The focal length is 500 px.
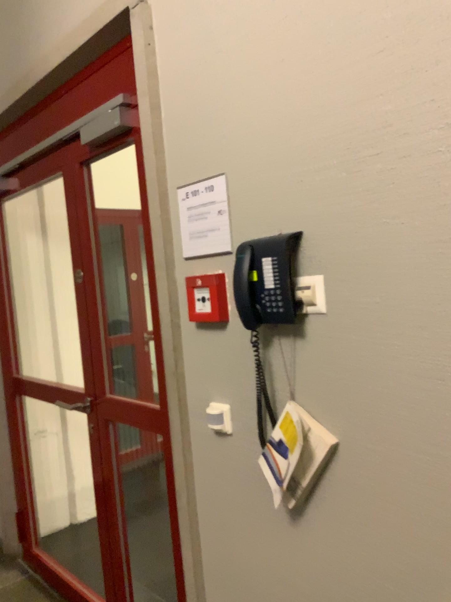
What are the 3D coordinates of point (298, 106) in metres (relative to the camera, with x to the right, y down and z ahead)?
(0.17, -0.43, 1.15)

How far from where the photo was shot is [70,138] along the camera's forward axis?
210 cm

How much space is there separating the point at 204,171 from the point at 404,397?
798 millimetres

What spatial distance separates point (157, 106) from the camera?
1.55 metres

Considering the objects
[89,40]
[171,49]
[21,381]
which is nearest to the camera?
[171,49]

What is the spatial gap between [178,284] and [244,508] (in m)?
0.67

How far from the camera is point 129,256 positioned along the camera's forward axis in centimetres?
380

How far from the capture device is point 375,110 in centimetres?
101

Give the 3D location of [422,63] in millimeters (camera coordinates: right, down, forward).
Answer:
(368, -428, 935)

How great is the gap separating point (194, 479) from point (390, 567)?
2.17ft

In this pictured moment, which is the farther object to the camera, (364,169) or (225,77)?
(225,77)

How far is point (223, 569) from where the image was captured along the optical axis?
150 centimetres

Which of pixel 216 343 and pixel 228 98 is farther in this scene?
pixel 216 343

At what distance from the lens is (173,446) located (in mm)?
1717

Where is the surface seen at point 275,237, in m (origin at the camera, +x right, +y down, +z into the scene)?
(0.12, -0.13, 1.18)

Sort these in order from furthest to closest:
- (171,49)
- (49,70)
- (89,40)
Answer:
1. (49,70)
2. (89,40)
3. (171,49)

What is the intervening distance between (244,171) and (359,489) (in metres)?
0.81

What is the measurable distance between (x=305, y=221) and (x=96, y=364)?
1.26 meters

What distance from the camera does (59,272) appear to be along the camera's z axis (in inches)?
128

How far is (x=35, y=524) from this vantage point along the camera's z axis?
2.99 m

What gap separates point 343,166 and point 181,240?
574 mm

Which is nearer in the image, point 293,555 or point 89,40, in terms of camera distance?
point 293,555

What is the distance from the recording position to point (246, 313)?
1238 mm
